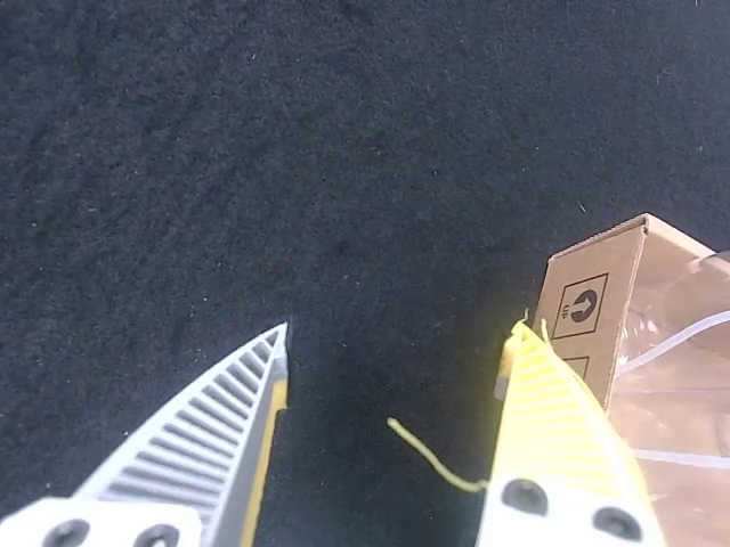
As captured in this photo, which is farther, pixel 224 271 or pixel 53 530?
pixel 224 271

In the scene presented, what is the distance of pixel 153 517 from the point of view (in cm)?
7.2

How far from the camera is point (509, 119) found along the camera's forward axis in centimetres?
23.1

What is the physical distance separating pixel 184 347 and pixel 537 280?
13.9 cm

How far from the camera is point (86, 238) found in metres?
0.167

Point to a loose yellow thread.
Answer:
(428,457)

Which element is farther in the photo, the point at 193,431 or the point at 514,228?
the point at 514,228

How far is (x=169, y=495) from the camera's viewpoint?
0.083 m

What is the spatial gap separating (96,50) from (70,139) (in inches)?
1.40

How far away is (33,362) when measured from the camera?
154mm

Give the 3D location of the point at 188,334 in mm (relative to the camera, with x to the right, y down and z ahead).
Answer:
(-53, 22, 168)

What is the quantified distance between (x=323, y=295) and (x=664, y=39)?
0.241 m

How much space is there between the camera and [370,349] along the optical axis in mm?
185

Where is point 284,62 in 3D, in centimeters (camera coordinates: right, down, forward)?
(-2.7, -8.1, 20.5)

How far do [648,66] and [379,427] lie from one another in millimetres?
232

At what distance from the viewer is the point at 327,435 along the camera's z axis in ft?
0.568

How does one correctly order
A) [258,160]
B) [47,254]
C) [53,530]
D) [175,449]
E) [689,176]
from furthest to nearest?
[689,176] > [258,160] > [47,254] > [175,449] > [53,530]

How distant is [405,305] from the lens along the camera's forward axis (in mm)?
193
